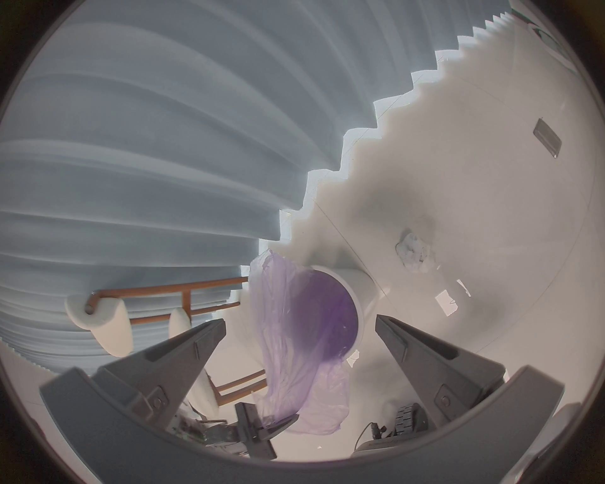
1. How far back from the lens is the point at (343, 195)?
It's 56 centimeters away.
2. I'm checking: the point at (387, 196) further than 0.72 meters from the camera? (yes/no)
no
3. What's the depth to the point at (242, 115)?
Maybe 31 centimeters.
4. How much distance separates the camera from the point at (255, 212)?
Somewhere near 59 centimeters.
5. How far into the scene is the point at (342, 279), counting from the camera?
The depth is 30 centimeters.
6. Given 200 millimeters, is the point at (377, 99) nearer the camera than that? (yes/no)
no
